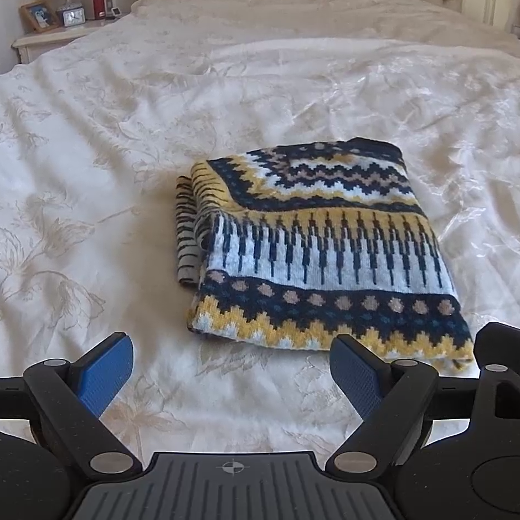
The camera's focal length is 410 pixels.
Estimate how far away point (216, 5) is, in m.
1.335
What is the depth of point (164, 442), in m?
0.227
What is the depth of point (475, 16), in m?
1.545
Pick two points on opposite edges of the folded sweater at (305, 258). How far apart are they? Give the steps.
Physical span ≈ 20.3 cm
Endpoints: (176, 262), (441, 255)
Span in pixels = sqrt((441 - 176)^2 + (262 - 255)^2) = 265 px
